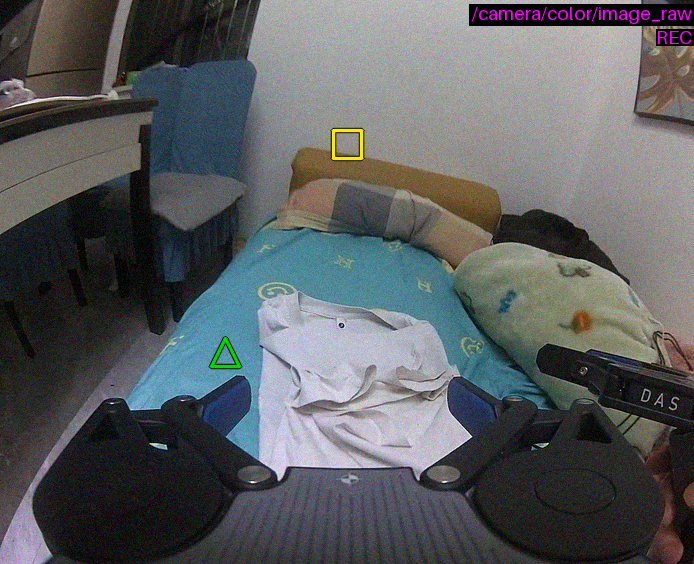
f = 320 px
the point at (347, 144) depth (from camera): 1195 mm.
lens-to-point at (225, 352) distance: 462 mm.
